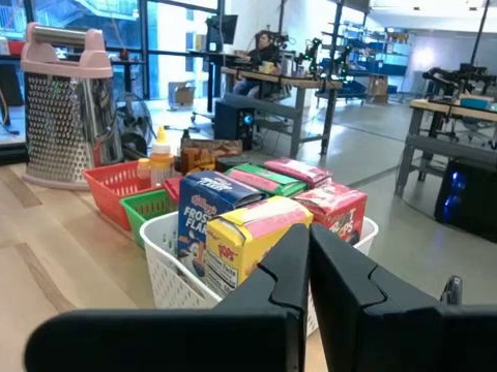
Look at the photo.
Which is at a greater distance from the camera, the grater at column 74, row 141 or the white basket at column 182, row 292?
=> The grater
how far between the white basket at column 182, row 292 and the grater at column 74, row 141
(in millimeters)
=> Roughly 409 millimeters
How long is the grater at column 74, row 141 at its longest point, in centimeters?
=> Roughly 25.0 centimeters
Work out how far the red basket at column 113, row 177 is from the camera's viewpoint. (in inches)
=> Roughly 19.4 inches
